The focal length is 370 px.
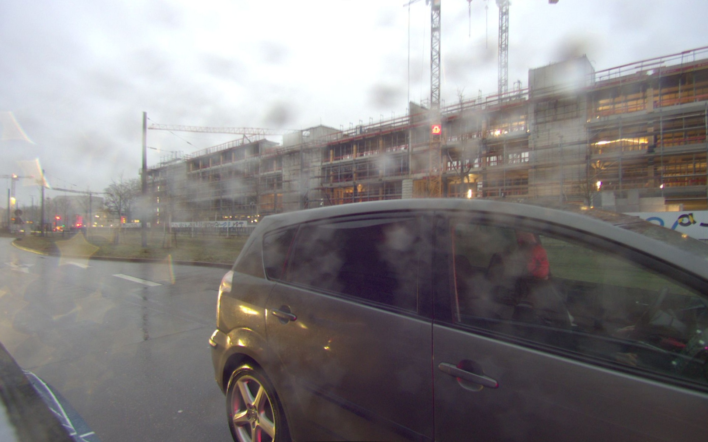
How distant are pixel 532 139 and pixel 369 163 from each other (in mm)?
24926

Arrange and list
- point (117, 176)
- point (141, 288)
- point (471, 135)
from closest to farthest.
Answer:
point (141, 288)
point (471, 135)
point (117, 176)

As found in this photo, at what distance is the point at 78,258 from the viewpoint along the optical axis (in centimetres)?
1619

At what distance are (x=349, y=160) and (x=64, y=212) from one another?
3909 cm

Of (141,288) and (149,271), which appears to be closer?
(141,288)

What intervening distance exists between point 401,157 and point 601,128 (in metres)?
25.0

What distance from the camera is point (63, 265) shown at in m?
13.9

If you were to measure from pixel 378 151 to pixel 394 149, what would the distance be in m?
3.02

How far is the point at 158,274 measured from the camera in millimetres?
10878

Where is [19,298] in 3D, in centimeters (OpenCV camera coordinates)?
(-685, 158, 766)

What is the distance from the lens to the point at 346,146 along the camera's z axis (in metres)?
64.3

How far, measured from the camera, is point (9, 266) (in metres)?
14.0

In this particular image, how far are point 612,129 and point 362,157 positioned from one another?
3279cm

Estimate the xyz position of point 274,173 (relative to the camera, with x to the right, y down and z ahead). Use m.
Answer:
(-15.02, -9.13, 75.02)

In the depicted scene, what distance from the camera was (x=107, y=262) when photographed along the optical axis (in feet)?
48.4

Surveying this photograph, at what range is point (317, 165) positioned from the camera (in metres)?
66.3

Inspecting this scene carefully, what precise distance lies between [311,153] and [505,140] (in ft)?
114

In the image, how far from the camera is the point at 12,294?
813cm

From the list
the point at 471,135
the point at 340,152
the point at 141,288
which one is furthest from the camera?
the point at 340,152

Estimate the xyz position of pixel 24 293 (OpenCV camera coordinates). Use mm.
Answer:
(-7301, 1608, 8297)

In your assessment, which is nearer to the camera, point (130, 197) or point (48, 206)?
point (130, 197)

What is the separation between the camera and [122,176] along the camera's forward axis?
30327 mm

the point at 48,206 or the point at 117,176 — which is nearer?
the point at 117,176
